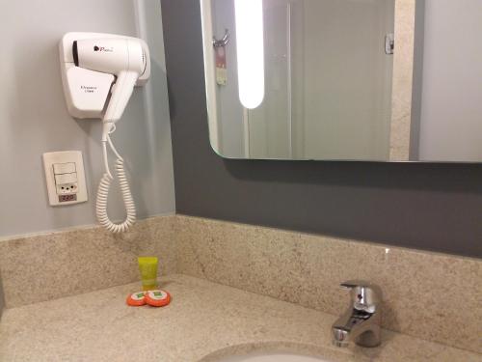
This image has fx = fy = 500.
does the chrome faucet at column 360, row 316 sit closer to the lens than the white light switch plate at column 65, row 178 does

yes

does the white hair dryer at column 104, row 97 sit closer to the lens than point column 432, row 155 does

no

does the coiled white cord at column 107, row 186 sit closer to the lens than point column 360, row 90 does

no

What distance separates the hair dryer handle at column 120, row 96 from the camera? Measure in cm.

around 108.7 cm

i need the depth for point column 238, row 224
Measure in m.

around 1.156 m

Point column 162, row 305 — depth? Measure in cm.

around 108.7 cm

